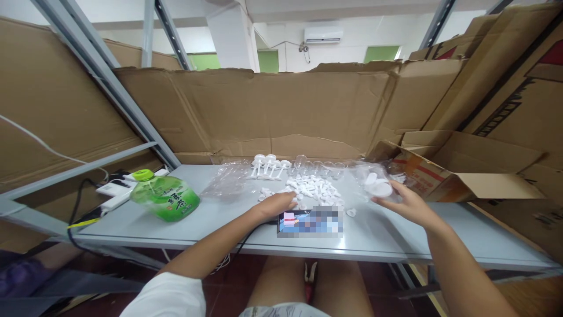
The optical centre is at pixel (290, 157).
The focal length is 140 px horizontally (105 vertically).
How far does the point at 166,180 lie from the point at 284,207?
34.8 cm

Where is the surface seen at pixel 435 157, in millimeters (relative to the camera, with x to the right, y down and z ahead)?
(545, 0, 521)

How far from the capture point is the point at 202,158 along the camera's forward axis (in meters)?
0.659

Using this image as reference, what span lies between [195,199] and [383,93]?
0.714 meters

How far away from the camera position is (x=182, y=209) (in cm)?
38.0

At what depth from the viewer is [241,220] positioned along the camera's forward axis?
0.998 feet

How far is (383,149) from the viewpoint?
54.8cm

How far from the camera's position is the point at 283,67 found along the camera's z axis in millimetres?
2872

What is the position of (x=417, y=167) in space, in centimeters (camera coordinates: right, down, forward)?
(40.7, 4.0, 44.2)

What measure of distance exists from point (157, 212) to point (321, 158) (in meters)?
0.560

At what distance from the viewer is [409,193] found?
28.3 centimetres

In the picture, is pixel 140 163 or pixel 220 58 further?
pixel 220 58

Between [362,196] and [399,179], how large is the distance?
16.3 centimetres

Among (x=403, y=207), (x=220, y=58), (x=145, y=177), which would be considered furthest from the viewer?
(x=220, y=58)

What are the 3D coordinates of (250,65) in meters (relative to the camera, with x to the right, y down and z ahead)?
(-0.481, -1.499, 1.717)

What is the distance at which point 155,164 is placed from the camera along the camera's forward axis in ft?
2.160

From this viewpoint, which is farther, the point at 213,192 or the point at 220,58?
the point at 220,58

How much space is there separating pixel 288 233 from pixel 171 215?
312 millimetres

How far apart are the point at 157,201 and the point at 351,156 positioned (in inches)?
25.76

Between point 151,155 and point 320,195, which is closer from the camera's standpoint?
point 320,195

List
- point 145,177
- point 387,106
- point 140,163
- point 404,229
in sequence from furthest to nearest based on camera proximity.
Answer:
point 140,163 → point 387,106 → point 404,229 → point 145,177

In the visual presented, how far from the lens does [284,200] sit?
14.53 inches

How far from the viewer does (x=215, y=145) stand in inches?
24.41
